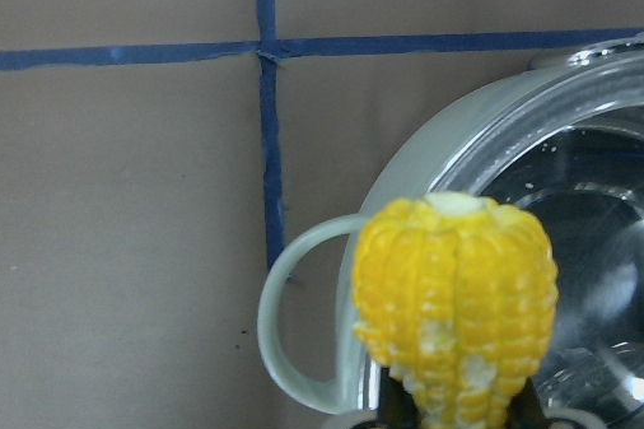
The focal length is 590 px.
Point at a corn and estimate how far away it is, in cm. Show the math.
Location: (456, 270)
Edge pixels: (358, 336), (550, 332)
Apparent span = sqrt((550 - 358)^2 + (336 - 332)^2) = 192 px
True span: about 4.6 cm
Distance = focal length * true span / apparent span = 590 * 4.6 / 192 = 14.1 cm
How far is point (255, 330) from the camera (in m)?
0.329
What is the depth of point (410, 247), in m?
0.137
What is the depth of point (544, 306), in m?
0.138
